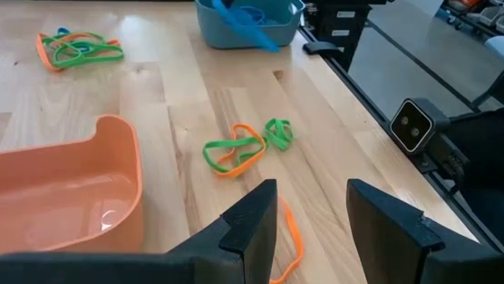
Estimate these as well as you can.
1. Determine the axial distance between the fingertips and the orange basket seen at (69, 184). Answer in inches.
4.3
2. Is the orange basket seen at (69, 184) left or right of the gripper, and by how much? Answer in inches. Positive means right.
-7.1
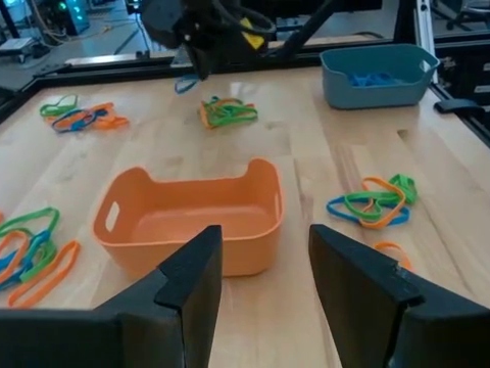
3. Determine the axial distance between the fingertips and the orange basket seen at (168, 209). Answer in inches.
8.7
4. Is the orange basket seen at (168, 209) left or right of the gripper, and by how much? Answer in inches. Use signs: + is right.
-3.1
